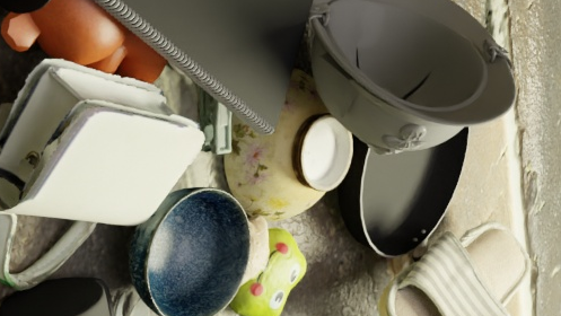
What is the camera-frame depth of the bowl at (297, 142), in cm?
95.1
